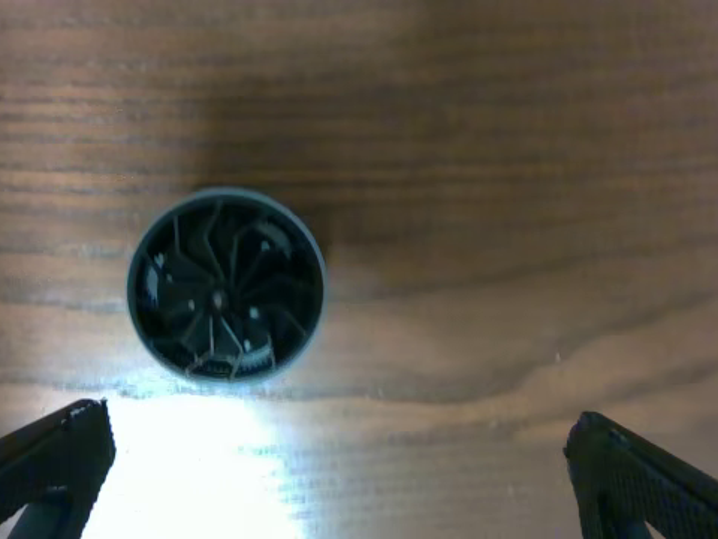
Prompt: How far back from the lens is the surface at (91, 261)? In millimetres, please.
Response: About 140 millimetres from the camera.

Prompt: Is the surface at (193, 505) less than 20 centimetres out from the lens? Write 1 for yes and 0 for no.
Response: 1

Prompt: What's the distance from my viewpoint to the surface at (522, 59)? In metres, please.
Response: About 0.152 metres.

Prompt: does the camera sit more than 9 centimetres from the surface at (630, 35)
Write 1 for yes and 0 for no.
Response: 1

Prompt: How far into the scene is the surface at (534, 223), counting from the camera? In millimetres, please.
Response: Close to 158 millimetres.

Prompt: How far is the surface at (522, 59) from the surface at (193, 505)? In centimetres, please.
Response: I get 17.4 centimetres.

